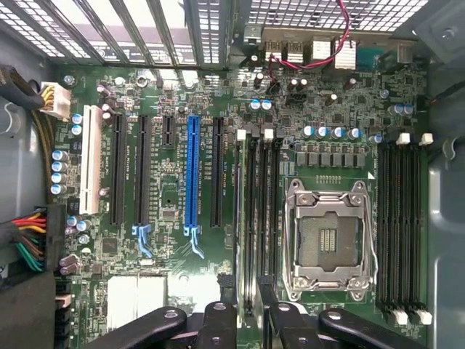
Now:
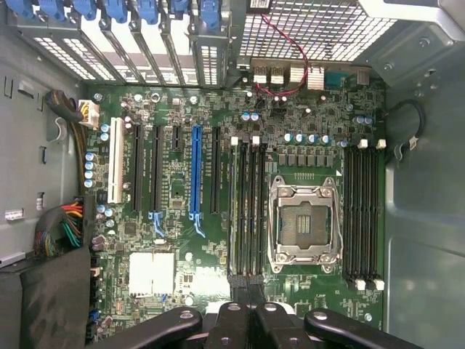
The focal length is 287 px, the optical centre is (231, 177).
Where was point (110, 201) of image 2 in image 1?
[82, 211]
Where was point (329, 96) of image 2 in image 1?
[359, 79]
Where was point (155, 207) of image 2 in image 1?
[140, 219]
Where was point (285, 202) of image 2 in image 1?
[305, 212]
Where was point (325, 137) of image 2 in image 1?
[355, 130]
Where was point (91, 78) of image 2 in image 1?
[59, 55]
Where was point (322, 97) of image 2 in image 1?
[352, 80]
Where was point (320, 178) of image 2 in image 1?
[348, 182]
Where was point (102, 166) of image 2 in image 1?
[74, 167]
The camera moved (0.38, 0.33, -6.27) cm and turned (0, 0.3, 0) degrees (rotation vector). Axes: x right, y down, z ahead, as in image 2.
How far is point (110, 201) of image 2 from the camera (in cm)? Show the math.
In image 1: (82, 211)
Lens distortion: small
Without the rotation = (82, 211) rotated by (0, -0.3, 0) degrees = (80, 211)
Shift in x = 80 - 110 = -30 px
Pixels from centre = 80 - 231 = -151 px
Depth = (focal length * move right - pixels from centre * move ahead) / shift = (287 * 0.38 - (-151) * (-6.27)) / (-30) = (109.06 - 946.77) / (-30) = -837.71 / (-30) = 27.9 cm
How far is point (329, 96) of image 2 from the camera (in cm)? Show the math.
In image 1: (359, 79)
Lens distortion: small
Without the rotation = (359, 79) rotated by (0, -0.3, 0) degrees = (357, 79)
Shift in x = 357 - 329 = 28 px
Pixels from centre = 357 - 231 = 126 px
Depth = (focal length * move right - pixels from centre * move ahead) / shift = (287 * 0.38 - 126 * (-6.27)) / 28 = (109.06 - (-790.02)) / 28 = 899.08 / 28 = 32.1 cm
